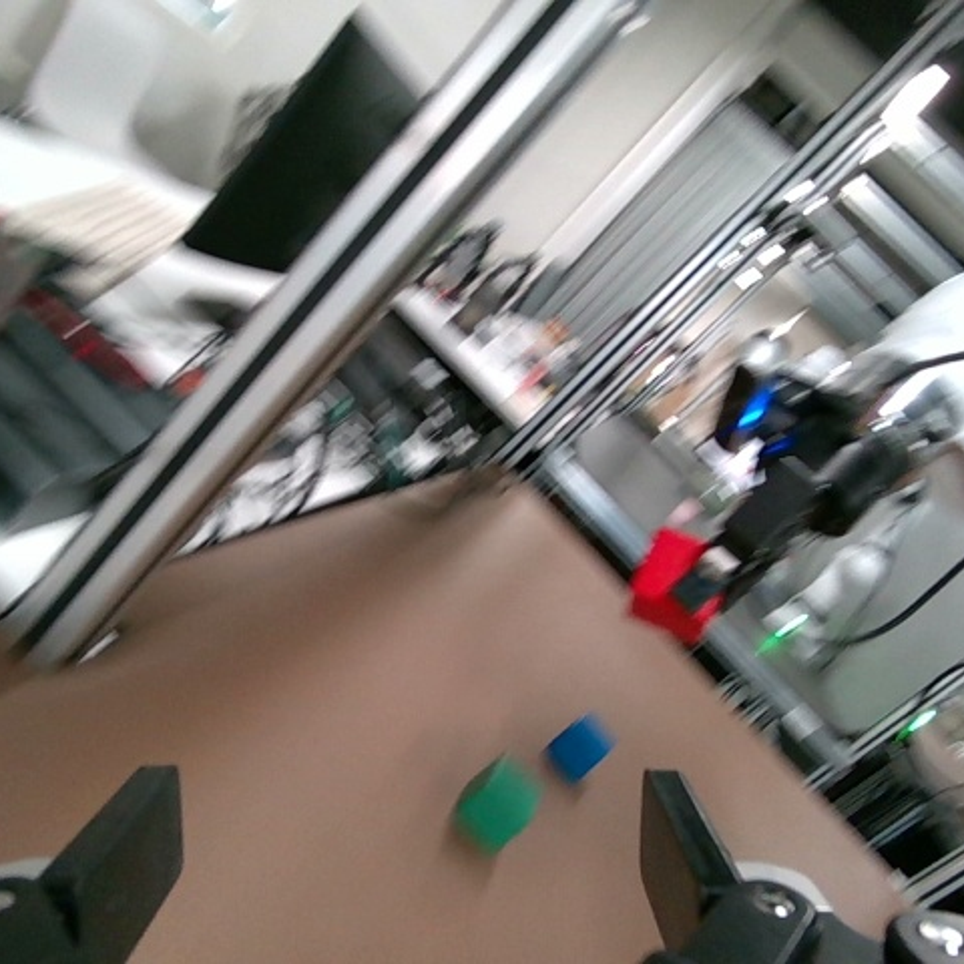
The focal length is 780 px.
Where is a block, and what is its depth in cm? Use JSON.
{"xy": [495, 808], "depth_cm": 66.4}
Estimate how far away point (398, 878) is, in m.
0.571
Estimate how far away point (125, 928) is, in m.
0.125
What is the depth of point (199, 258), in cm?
84.1
